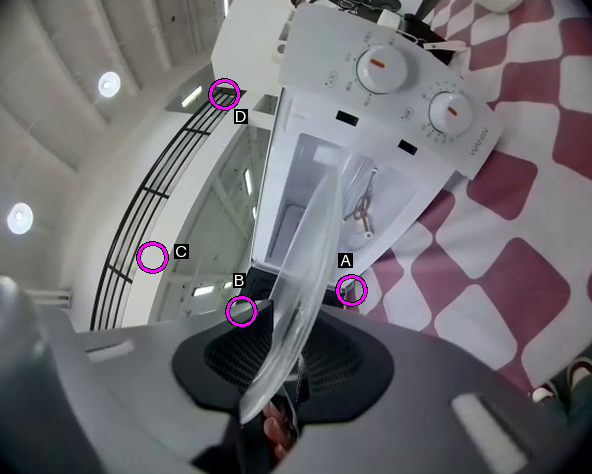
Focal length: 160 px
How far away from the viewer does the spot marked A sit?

0.35 m

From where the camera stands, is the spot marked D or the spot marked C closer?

the spot marked C

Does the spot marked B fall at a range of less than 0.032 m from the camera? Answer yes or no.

no

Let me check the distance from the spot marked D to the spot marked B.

3.97 m

